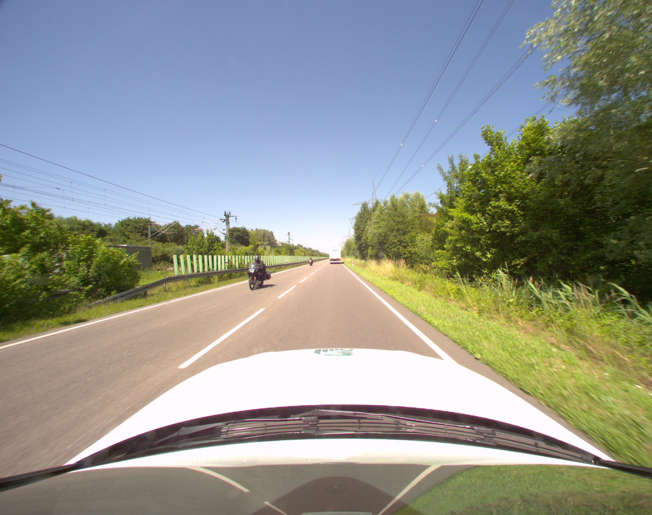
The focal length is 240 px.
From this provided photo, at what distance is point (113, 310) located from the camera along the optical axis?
25.4ft

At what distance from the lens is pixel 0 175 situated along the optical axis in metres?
8.39

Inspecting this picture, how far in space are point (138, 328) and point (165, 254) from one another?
5104 centimetres

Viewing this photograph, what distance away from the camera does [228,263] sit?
2135 centimetres

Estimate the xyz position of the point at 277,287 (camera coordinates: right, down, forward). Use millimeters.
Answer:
(-2789, 1630, 12897)

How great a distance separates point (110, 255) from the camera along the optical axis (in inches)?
418

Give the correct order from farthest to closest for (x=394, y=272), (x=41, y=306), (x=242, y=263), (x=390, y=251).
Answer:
(x=390, y=251)
(x=242, y=263)
(x=394, y=272)
(x=41, y=306)

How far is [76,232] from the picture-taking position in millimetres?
11505

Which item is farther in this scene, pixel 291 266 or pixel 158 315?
pixel 291 266

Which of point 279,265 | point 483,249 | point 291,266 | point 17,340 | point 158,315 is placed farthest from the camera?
point 291,266

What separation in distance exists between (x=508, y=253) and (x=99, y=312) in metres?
14.3

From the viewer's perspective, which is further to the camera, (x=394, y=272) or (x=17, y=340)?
(x=394, y=272)

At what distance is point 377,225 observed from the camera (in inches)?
1250

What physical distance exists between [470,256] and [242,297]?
10.0 metres

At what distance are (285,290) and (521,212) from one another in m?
9.74

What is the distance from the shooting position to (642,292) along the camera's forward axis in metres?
7.46

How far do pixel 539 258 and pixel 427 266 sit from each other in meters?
10.4

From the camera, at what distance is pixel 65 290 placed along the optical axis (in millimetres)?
8997

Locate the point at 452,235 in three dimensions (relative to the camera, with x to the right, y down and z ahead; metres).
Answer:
(6.30, -1.05, 12.58)

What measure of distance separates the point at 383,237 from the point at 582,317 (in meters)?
24.5

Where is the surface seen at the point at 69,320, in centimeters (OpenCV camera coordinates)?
(-672, 165, 627)

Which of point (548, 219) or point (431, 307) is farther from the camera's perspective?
point (548, 219)

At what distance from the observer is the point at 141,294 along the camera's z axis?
38.3 ft
